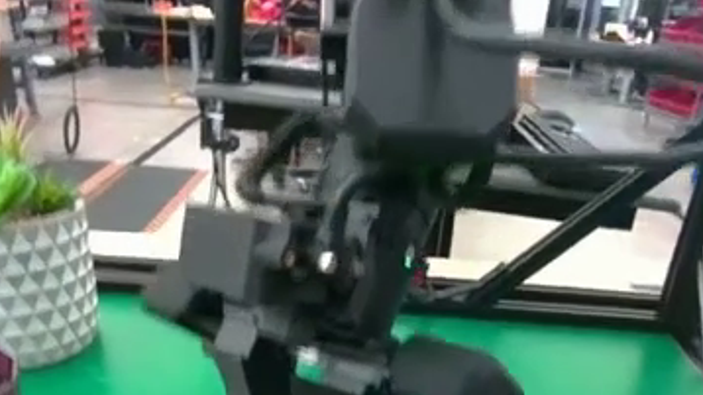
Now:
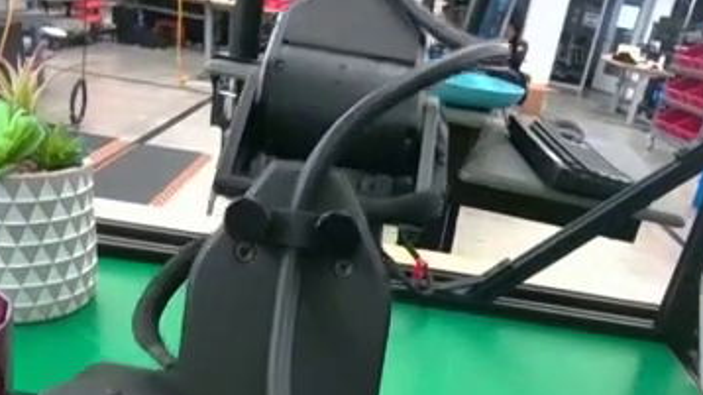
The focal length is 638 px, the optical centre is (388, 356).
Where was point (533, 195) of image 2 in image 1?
[527, 192]
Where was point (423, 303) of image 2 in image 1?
[424, 313]
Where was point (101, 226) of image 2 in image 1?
[98, 264]
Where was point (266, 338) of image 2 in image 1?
moved
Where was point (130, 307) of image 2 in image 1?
[135, 342]
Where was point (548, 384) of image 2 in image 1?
[553, 385]
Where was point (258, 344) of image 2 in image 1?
moved
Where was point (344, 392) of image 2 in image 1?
moved
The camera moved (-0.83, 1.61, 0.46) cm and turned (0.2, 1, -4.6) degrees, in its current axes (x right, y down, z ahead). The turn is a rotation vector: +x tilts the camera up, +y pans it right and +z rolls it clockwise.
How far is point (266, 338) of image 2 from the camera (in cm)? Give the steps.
Match in image 1: it moved, so can't triangulate
Depth ≈ 19.9 cm
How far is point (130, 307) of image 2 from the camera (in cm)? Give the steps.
Match in image 1: (135, 342)
Lens distortion: small
Without the rotation = (135, 342) rotated by (-0.2, -1, 4.6) degrees = (124, 323)
Shift in y = 323 - 307 = 16 px
Pixels from centre = 323 - 356 = -33 px
Depth = (focal length * move down - pixels from centre * move ahead) / shift = (638 * 1.61 - (-33) * 0.46) / 16 = (1027.18 - (-15.18)) / 16 = 1042.36 / 16 = 65.1 cm
